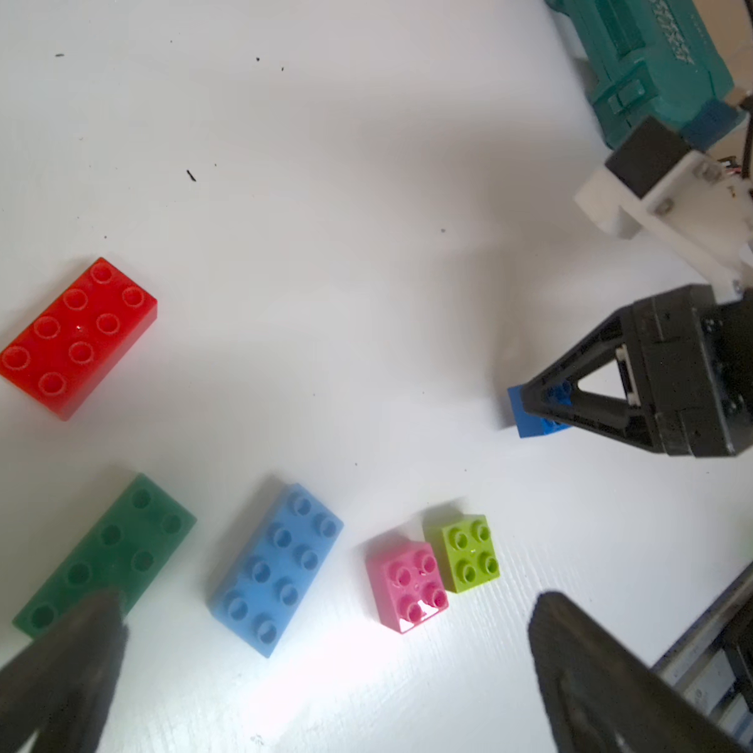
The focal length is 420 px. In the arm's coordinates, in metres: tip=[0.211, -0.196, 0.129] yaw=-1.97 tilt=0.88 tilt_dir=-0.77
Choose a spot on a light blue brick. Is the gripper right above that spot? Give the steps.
Light blue brick: at (278, 567)
Where the gripper would land: (234, 575)
Offset right in the picture ≈ 0.019 m
Offset up in the picture ≈ 0.003 m
Picture right, in the arm's axes = (cos(yaw), sin(yaw)) = (cos(-1.97), sin(-1.97)) = (-0.389, -0.921)
Picture up, in the arm's axes = (-sin(yaw), cos(yaw)) = (0.921, -0.389)
Move = offset right × picture right + offset up × picture up = 0.019 × (-0.389, -0.921) + 0.003 × (0.921, -0.389) = (-0.005, -0.019) m
New position = tip + move = (0.211, -0.196) + (-0.005, -0.019) = (0.206, -0.215) m
Length of the move = √((-0.005)² + (-0.019)²) = 0.01965 m
Lined up (within 0.02 m)? 0.01965 < 0.02, so yes
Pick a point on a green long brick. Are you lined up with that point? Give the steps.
Green long brick: at (108, 553)
Where the gripper would land: (234, 575)
Offset right in the picture ≈ -0.051 m
Offset up in the picture ≈ 0.010 m
Picture right, in the arm's axes = (cos(yaw), sin(yaw)) = (cos(-1.97), sin(-1.97)) = (-0.389, -0.921)
Picture up, in the arm's axes = (-sin(yaw), cos(yaw)) = (0.921, -0.389)
Move = offset right × picture right + offset up × picture up = -0.051 × (-0.389, -0.921) + 0.010 × (0.921, -0.389) = (0.029, 0.043) m
New position = tip + move = (0.211, -0.196) + (0.029, 0.043) = (0.240, -0.153) m
Length of the move = √(0.029² + 0.043²) = 0.052 m
Lined up (within 0.02 m)? 0.052 ≥ 0.02, so no
